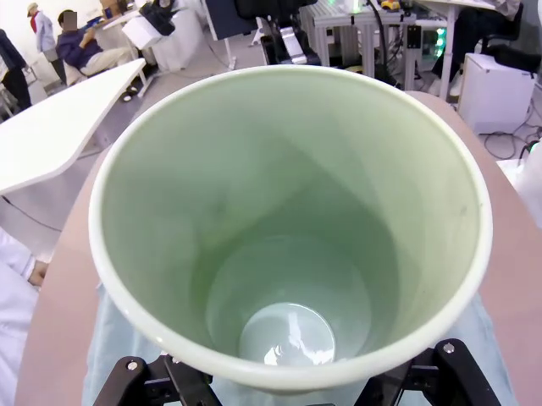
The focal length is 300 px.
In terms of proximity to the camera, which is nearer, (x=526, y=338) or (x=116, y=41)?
(x=526, y=338)

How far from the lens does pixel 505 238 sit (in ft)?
0.84

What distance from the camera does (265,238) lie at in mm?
178

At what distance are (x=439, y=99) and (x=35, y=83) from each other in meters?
6.57

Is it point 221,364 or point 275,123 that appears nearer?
point 221,364

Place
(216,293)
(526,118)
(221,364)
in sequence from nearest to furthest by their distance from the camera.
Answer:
(221,364) < (216,293) < (526,118)

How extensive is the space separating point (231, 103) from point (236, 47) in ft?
13.70

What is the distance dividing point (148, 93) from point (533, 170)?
3.56 meters

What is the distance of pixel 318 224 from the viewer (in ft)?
0.55

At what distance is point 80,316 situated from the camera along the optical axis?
272mm

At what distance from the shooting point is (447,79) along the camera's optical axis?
5.834ft

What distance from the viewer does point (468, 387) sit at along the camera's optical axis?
7.1 centimetres

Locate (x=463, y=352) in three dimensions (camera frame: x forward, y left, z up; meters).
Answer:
(0.087, -0.066, -0.047)

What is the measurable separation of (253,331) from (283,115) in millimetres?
131

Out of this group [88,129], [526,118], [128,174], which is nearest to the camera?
[128,174]

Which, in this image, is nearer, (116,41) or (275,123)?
(275,123)

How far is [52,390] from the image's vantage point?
0.22m

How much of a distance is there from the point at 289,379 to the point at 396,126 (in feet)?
0.32

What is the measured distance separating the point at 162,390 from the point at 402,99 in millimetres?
138

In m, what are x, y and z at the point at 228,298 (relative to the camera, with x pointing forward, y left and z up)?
(0.179, 0.029, -0.047)

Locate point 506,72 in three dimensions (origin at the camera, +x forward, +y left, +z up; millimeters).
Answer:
(1334, -1416, 904)

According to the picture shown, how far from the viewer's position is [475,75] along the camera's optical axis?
4.808 ft

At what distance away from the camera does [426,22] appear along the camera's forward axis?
215.5 cm
